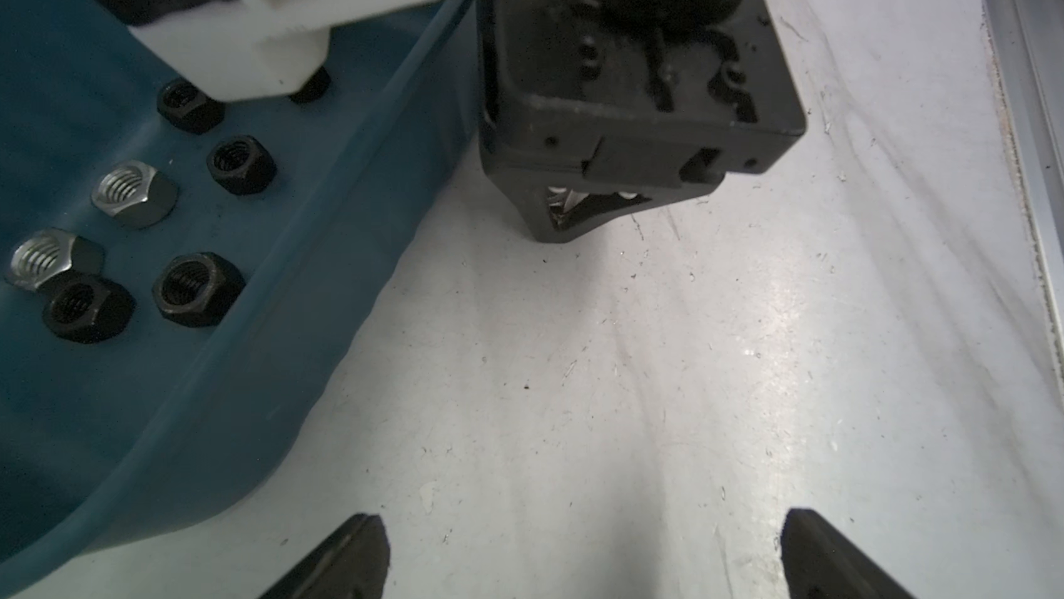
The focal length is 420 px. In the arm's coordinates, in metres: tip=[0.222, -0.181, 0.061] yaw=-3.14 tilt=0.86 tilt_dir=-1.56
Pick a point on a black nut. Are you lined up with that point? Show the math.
Black nut: pixel (198, 285)
Spot straight below the gripper: (567, 508)
Offset right in the picture: about -0.139 m
Offset up in the picture: about 0.070 m
Picture right, in the arm's axes = (cos(yaw), sin(yaw)) = (cos(-3.14), sin(-3.14)) = (-1.000, -0.002)
Picture up, in the arm's axes = (-sin(yaw), cos(yaw)) = (0.002, -1.000)
Move = offset right * picture right + offset up * picture up = -0.139 * (-1.000, -0.002) + 0.070 * (0.002, -1.000) = (0.139, -0.070) m
New position = tip + move = (0.222, -0.181) + (0.139, -0.070) = (0.361, -0.251) m
Distance to move = sqrt(0.139^2 + (-0.070)^2) = 0.156 m
Lined up (within 0.02 m)? 0.156 >= 0.02, so no
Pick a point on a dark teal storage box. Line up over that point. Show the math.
Dark teal storage box: pixel (111, 439)
Spot straight below the gripper: (567, 508)
Offset right in the picture: about -0.157 m
Offset up in the picture: about 0.019 m
Picture right, in the arm's axes = (cos(yaw), sin(yaw)) = (cos(-3.14), sin(-3.14)) = (-1.000, -0.002)
Picture up, in the arm's axes = (-sin(yaw), cos(yaw)) = (0.002, -1.000)
Move = offset right * picture right + offset up * picture up = -0.157 * (-1.000, -0.002) + 0.019 * (0.002, -1.000) = (0.157, -0.019) m
New position = tip + move = (0.222, -0.181) + (0.157, -0.019) = (0.379, -0.200) m
Distance to move = sqrt(0.157^2 + (-0.019)^2) = 0.158 m
Already lined up (within 0.02 m)? 0.158 >= 0.02, so no
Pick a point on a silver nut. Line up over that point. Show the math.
Silver nut: pixel (136, 194)
Spot straight below the gripper: (567, 508)
Offset right in the picture: about -0.169 m
Offset up in the picture: about 0.103 m
Picture right, in the arm's axes = (cos(yaw), sin(yaw)) = (cos(-3.14), sin(-3.14)) = (-1.000, -0.002)
Picture up, in the arm's axes = (-sin(yaw), cos(yaw)) = (0.002, -1.000)
Move = offset right * picture right + offset up * picture up = -0.169 * (-1.000, -0.002) + 0.103 * (0.002, -1.000) = (0.169, -0.103) m
New position = tip + move = (0.222, -0.181) + (0.169, -0.103) = (0.391, -0.284) m
Distance to move = sqrt(0.169^2 + (-0.103)^2) = 0.198 m
Already lined up (within 0.02 m)? 0.198 >= 0.02, so no
